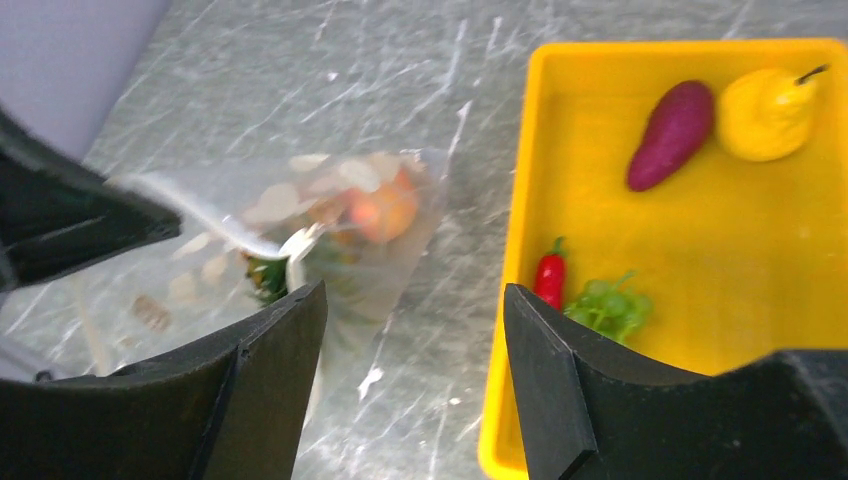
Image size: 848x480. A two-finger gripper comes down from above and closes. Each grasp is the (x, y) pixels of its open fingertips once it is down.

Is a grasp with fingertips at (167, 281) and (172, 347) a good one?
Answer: Yes

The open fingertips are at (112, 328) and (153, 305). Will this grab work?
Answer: No

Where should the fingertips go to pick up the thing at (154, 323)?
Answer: [[166, 287], [167, 343]]

